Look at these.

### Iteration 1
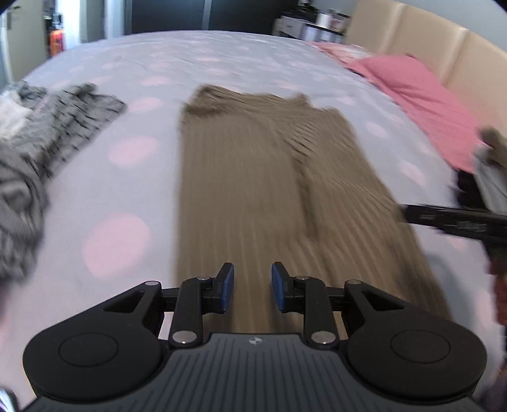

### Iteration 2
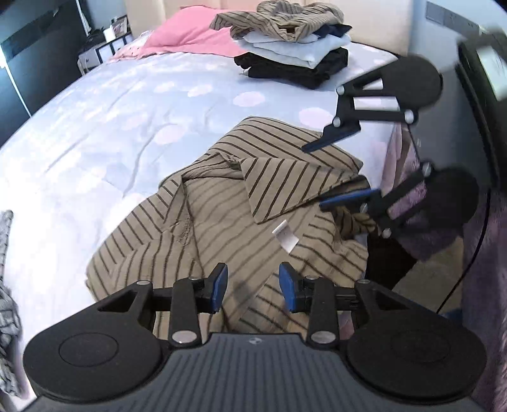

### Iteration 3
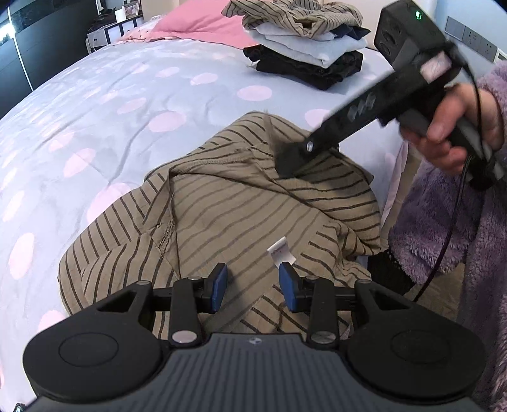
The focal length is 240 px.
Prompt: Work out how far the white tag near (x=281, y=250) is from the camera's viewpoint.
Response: 17.6 centimetres.

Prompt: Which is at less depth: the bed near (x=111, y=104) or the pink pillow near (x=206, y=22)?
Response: The bed.

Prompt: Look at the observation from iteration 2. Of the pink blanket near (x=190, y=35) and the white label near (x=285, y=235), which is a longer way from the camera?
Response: The pink blanket.

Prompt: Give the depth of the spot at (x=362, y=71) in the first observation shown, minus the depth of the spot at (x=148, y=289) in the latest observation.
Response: 76.9 centimetres.

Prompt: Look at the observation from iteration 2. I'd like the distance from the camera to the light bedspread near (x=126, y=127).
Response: 46.7 centimetres.

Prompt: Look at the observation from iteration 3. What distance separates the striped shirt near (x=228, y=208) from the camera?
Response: 19.9 centimetres.

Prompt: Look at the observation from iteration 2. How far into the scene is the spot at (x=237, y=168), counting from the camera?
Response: 25.5 centimetres.

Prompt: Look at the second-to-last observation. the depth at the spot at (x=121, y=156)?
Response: 39.7 centimetres.

